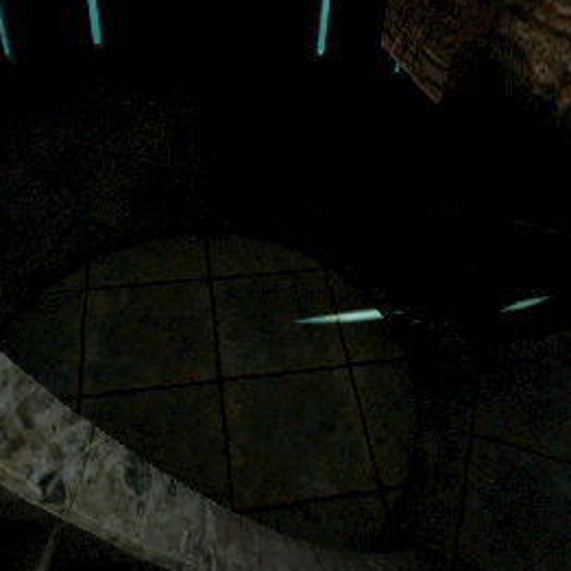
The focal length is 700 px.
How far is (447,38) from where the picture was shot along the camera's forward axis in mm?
1331

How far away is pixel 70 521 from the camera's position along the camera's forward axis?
83.0 inches

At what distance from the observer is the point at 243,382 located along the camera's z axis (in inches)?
217

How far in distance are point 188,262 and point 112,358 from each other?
3.64ft

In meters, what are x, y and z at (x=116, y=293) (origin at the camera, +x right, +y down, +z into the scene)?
(-1.37, 0.02, 6.00)

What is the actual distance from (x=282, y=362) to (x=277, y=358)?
2.1 inches

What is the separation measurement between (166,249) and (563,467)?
3.68 meters

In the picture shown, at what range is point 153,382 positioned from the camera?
5476mm

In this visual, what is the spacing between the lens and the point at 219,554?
8.39ft

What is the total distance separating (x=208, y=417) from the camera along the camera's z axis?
5.31m

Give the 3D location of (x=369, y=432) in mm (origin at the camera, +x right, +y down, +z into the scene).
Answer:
(641, 1038, 5292)

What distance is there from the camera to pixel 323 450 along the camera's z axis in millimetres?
5192

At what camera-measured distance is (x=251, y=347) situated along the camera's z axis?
5719 mm

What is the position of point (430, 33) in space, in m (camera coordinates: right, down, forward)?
(0.31, -0.53, 1.38)

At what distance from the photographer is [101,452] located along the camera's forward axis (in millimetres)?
2241
